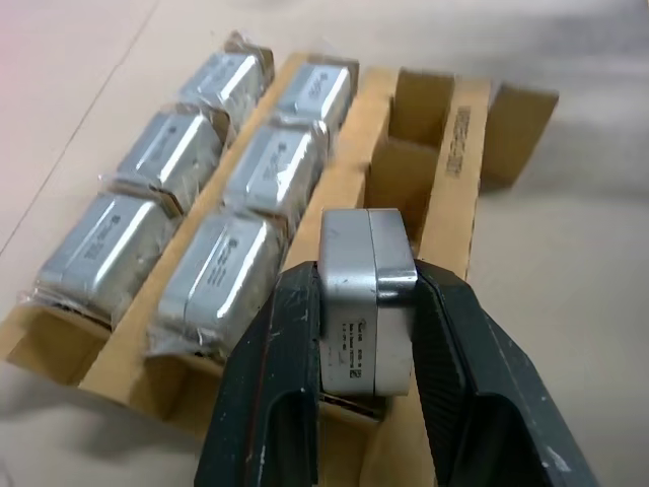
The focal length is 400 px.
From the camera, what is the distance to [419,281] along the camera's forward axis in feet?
0.279

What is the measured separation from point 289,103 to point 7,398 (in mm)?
160

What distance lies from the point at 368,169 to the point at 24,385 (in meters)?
0.160

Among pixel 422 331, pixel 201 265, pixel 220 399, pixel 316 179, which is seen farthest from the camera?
pixel 316 179

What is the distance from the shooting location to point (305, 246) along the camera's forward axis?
0.136 metres

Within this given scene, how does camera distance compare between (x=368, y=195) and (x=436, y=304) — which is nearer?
(x=436, y=304)

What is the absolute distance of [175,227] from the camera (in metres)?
0.148

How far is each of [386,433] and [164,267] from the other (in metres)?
0.089

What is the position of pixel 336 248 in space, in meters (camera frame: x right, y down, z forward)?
(0.002, 0.001, 0.096)

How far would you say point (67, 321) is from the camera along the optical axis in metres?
0.136

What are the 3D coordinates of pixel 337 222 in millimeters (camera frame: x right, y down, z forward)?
(3, -6, 107)

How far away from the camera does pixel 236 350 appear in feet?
0.227

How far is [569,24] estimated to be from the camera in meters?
0.289

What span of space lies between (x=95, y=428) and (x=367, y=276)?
0.124 m

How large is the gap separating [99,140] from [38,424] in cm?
16.1

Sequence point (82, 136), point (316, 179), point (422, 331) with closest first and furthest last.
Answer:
point (422, 331)
point (316, 179)
point (82, 136)

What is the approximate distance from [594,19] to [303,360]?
35.7 centimetres

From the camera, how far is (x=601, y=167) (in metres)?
0.207

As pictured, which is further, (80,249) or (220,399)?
(80,249)

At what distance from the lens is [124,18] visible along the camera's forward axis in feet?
1.044

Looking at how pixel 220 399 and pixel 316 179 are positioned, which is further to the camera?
pixel 316 179

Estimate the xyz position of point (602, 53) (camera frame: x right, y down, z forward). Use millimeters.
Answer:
(186, -130, 268)

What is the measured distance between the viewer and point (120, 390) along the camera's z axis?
11.4 cm
